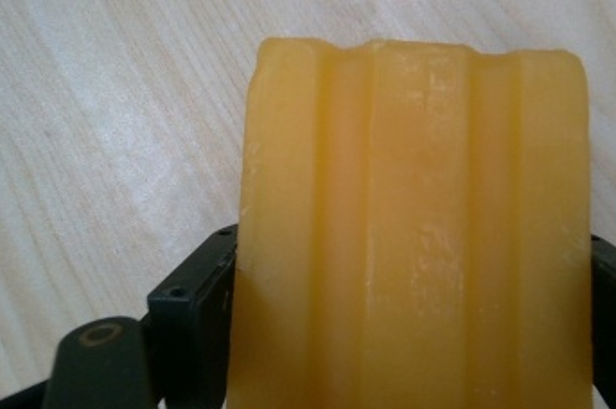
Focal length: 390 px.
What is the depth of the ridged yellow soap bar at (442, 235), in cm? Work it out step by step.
Physical size ~ 6.5 cm
Edge pixels: (239, 233), (588, 237)
Size in pixels = sqrt((588 - 239)**2 + (237 - 233)**2) = 349 px
Distance from the camera = focal length * physical size / size in pixels = 390 * 6.5 / 349 = 7.3 cm
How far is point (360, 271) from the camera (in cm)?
7.0
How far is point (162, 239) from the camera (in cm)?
10.7
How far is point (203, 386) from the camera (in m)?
0.067
